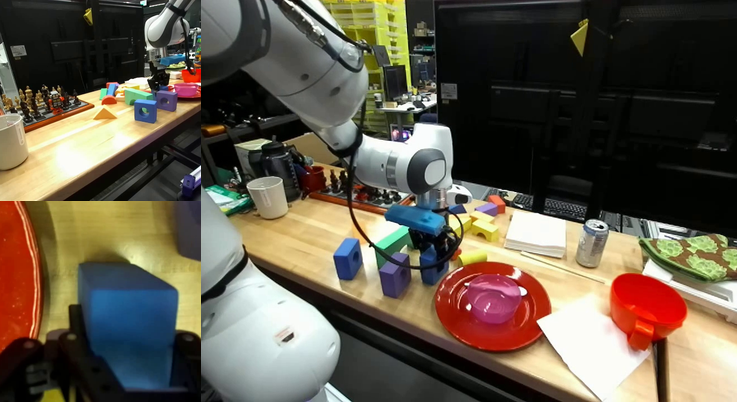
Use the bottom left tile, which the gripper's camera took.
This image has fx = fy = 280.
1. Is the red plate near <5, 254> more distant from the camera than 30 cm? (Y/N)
N
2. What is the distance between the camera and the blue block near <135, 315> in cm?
12.3
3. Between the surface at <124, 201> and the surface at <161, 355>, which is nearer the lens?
surface at <161, 355>
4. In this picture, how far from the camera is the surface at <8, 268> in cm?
16.8
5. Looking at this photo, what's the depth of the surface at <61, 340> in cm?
12.3
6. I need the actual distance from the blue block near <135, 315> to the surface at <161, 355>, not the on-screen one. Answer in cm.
2.3
